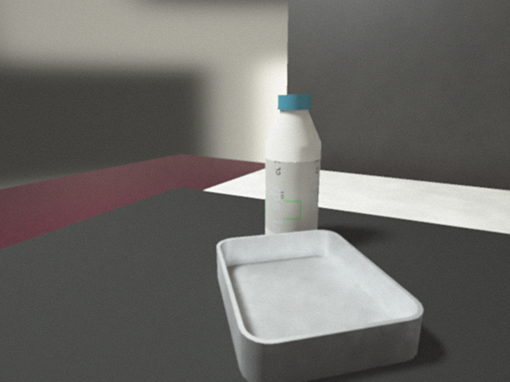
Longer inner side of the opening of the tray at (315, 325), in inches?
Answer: 4.8
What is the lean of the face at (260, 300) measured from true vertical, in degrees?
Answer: 90
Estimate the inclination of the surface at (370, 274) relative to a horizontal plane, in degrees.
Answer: 90
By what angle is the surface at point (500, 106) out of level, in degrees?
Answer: 90
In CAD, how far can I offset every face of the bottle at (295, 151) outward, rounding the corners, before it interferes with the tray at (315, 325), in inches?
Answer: 0.7
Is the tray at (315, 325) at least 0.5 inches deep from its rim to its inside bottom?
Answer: Yes
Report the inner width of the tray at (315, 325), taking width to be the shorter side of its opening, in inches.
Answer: 3.9
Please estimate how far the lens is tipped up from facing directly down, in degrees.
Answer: 75
